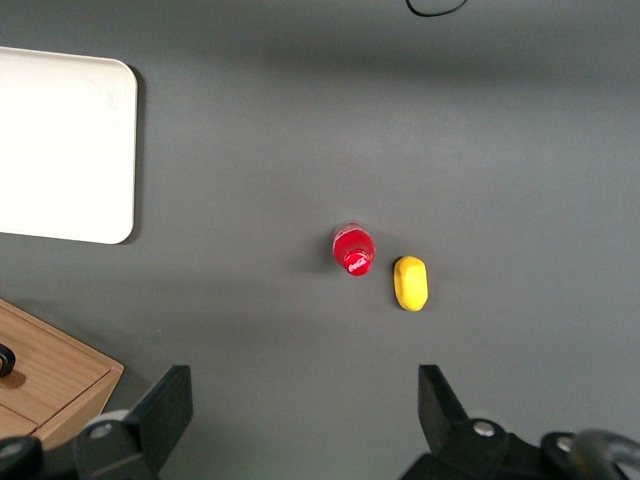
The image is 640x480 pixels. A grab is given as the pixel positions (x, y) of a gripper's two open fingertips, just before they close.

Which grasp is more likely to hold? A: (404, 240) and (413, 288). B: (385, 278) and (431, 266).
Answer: B

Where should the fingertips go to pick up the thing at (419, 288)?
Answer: [[388, 284], [430, 279]]

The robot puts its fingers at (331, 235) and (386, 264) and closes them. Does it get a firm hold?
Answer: Yes

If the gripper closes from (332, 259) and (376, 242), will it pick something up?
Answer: Yes

